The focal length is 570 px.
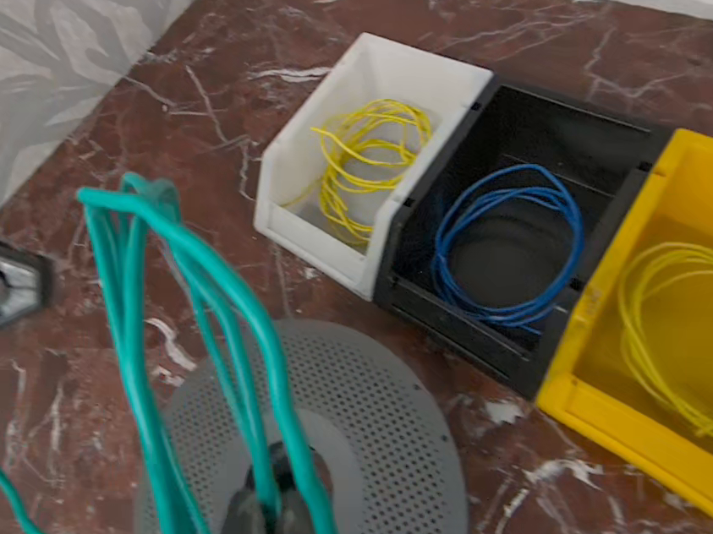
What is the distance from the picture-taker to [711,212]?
41.8cm

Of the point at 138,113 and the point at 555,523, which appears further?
the point at 138,113

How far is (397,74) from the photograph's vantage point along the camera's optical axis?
49.2 centimetres

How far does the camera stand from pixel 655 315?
1.383 ft

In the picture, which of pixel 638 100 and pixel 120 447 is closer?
pixel 120 447

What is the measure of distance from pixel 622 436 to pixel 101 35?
2.234 feet

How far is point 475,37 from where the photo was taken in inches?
22.37

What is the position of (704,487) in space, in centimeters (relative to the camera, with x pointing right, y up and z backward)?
(17.6, -10.4, -35.1)

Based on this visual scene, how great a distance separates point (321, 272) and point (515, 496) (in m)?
0.201

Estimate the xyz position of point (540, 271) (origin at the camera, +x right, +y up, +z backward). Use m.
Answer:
(0.129, 0.000, -0.449)

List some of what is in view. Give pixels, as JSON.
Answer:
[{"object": "teal-green wire", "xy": [127, 331]}]

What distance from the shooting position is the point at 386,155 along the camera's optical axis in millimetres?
519

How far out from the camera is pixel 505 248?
46.3 cm

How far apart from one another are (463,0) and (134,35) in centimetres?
43.4

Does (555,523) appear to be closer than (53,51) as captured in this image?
Yes

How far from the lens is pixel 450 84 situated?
46.3 centimetres

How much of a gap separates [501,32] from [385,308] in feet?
0.989

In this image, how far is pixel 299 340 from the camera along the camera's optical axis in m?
0.390
